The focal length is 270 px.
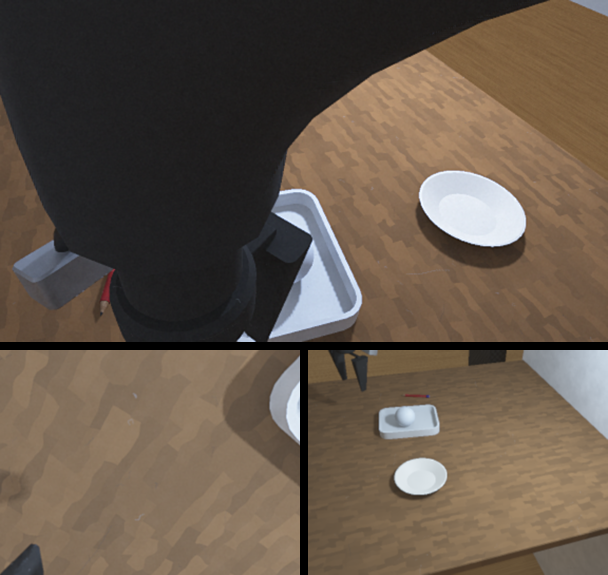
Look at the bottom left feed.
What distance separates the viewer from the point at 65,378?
0.605 ft

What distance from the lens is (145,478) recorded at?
217mm

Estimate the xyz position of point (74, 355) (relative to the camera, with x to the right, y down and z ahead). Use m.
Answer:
(-0.052, -0.074, 0.178)

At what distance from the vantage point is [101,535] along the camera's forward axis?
241mm

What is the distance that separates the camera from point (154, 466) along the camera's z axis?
0.212 meters

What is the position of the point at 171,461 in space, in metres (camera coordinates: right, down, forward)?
(0.017, -0.002, 0.210)

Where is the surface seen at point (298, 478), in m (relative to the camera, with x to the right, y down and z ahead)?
(0.115, 0.011, 0.215)

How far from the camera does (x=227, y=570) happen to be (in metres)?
0.255

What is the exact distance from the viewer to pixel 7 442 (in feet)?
0.673

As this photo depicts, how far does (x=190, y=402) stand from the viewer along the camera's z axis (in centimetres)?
19.1

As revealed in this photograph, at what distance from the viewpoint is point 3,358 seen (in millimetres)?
179

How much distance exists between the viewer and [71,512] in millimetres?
231
